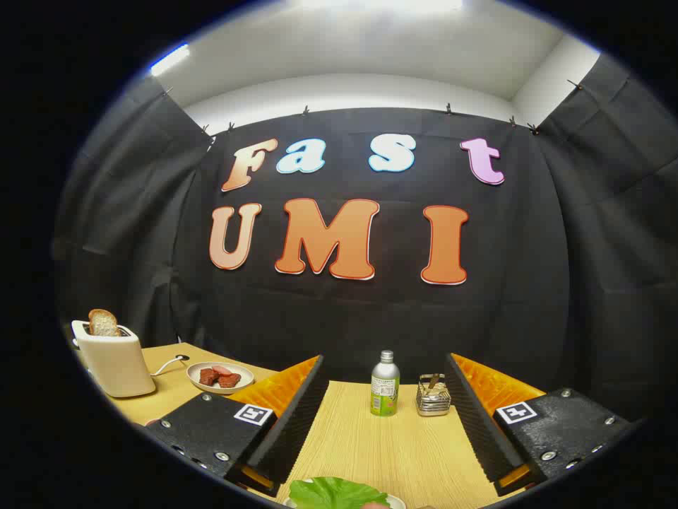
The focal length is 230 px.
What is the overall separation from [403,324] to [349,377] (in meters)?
0.30

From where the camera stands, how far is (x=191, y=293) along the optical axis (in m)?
1.02

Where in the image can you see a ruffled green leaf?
[336,493]

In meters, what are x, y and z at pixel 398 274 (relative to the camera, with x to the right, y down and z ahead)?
(0.200, 0.078, 0.761)

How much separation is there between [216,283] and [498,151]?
145.3 centimetres

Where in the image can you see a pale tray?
(396, 501)

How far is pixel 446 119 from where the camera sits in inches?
33.77

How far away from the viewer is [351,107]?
1027 mm

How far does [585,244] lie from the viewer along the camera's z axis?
476mm

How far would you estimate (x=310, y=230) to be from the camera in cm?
86.6

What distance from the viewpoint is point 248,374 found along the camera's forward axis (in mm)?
544

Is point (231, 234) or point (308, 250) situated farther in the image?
point (231, 234)

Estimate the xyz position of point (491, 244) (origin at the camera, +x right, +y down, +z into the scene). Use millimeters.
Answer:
(543, -46, 706)

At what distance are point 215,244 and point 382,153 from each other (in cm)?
88.2

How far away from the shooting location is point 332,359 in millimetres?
753

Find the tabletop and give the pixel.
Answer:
(382, 445)

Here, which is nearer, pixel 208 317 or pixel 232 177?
pixel 208 317

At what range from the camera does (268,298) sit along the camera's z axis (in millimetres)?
865

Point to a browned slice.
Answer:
(102,322)

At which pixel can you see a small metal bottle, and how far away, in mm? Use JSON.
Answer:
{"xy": [385, 384], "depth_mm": 377}

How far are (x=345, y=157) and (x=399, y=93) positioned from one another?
651 mm

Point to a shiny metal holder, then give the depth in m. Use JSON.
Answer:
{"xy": [433, 396], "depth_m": 0.366}

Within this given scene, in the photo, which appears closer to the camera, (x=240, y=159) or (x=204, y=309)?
(x=204, y=309)
